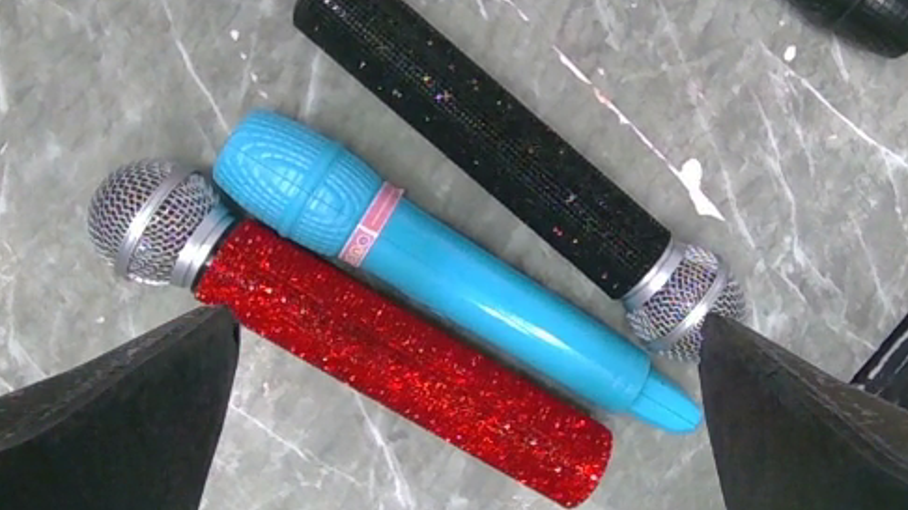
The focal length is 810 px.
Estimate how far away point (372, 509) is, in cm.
36.0
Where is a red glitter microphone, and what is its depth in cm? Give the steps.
Position in the image: (167, 234)
Opposite edges: (96, 191), (608, 457)
Size in pixels = sqrt((608 - 96)^2 + (457 - 191)^2) = 577 px
Real size ≈ 23.0 cm
Distance from the camera = focal length * real size / size in pixels = 810 * 23.0 / 577 = 32.3 cm
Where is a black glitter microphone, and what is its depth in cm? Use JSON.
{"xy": [667, 281], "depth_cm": 33.7}
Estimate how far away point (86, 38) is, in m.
0.350
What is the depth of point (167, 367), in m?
0.119
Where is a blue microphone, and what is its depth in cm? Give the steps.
Position in the image: (288, 172)
Opposite edges: (233, 136), (658, 427)
Size in pixels = sqrt((658 - 233)^2 + (427 - 136)^2) = 515 px
Real size ≈ 22.0 cm
Distance from the camera = focal length * real size / size in pixels = 810 * 22.0 / 515 = 34.6 cm
